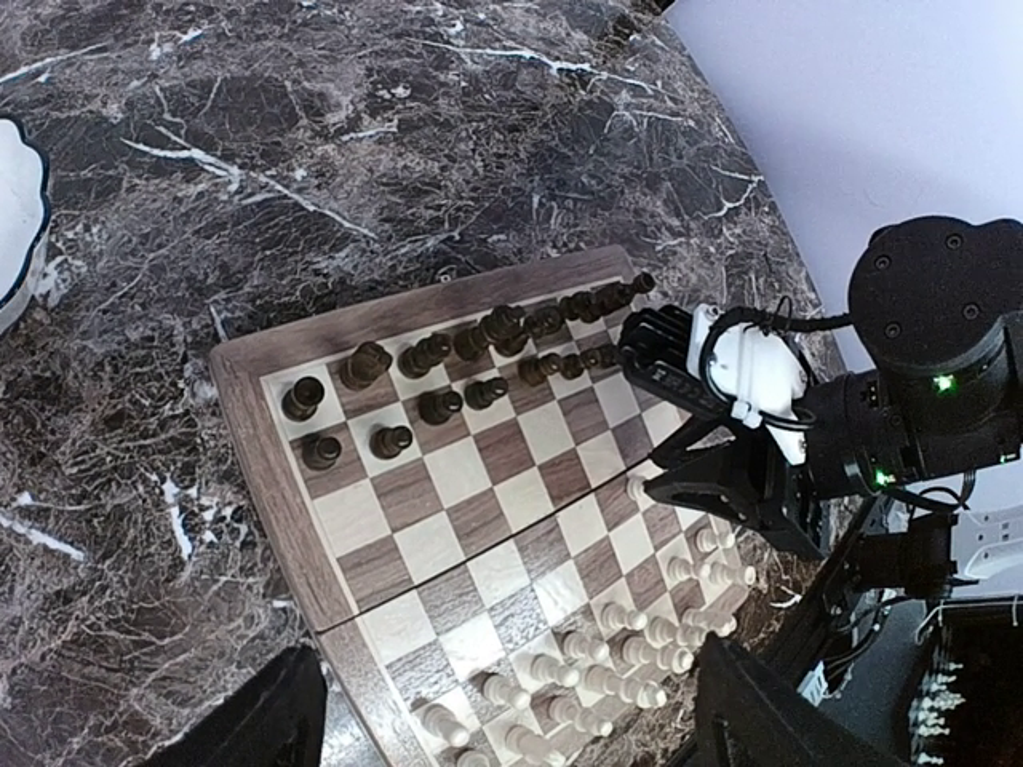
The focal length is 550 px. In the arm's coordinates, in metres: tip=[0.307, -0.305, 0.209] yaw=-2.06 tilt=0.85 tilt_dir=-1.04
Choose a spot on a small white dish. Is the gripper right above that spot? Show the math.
Small white dish: at (26, 254)
Going straight down, the gripper lands at: (320, 593)
Error right in the image ≈ -0.157 m
Error up in the image ≈ 0.134 m
Image right, in the arm's axes = (cos(yaw), sin(yaw)) = (cos(-2.06), sin(-2.06)) = (-0.470, -0.883)
Image up, in the arm's axes = (-sin(yaw), cos(yaw)) = (0.883, -0.470)
Move = error right * image right + error up * image up = -0.157 * (-0.470, -0.883) + 0.134 * (0.883, -0.470) = (0.192, 0.076) m
Target = tip + move = (0.307, -0.305) + (0.192, 0.076) = (0.499, -0.229) m
Length of the move = sqrt(0.192^2 + 0.076^2) = 0.206 m
Lined up (within 0.02 m)? 0.206 >= 0.02, so no
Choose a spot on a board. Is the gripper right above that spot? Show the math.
Board: at (438, 563)
Going straight down, the gripper lands at: (320, 593)
Error right in the image ≈ 0.060 m
Error up in the image ≈ 0.015 m
Image right, in the arm's axes = (cos(yaw), sin(yaw)) = (cos(-2.06), sin(-2.06)) = (-0.470, -0.883)
Image up, in the arm's axes = (-sin(yaw), cos(yaw)) = (0.883, -0.470)
Move = error right * image right + error up * image up = 0.060 * (-0.470, -0.883) + 0.015 * (0.883, -0.470) = (-0.015, -0.060) m
Target = tip + move = (0.307, -0.305) + (-0.015, -0.060) = (0.292, -0.365) m
Length of the move = sqrt((-0.015)^2 + (-0.060)^2) = 0.062 m
Lined up (within 0.02 m)? 0.062 >= 0.02, so no
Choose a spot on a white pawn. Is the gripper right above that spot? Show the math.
White pawn: at (502, 691)
Going straight down, the gripper lands at: (320, 593)
Error right in the image ≈ 0.096 m
Error up in the image ≈ -0.057 m
Image right, in the arm's axes = (cos(yaw), sin(yaw)) = (cos(-2.06), sin(-2.06)) = (-0.470, -0.883)
Image up, in the arm's axes = (-sin(yaw), cos(yaw)) = (0.883, -0.470)
Move = error right * image right + error up * image up = 0.096 * (-0.470, -0.883) + (-0.057) * (0.883, -0.470) = (-0.095, -0.058) m
Target = tip + move = (0.307, -0.305) + (-0.095, -0.058) = (0.212, -0.363) m
Length of the move = sqrt((-0.095)^2 + (-0.058)^2) = 0.111 m
Lined up (within 0.02 m)? 0.111 >= 0.02, so no
